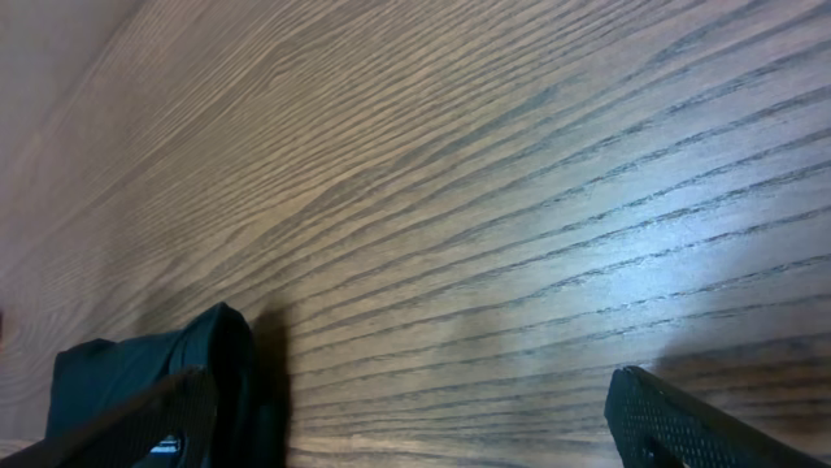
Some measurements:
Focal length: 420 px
The separation between the fingertips and the dark cloth at [105, 369] measures 9.1 inches.
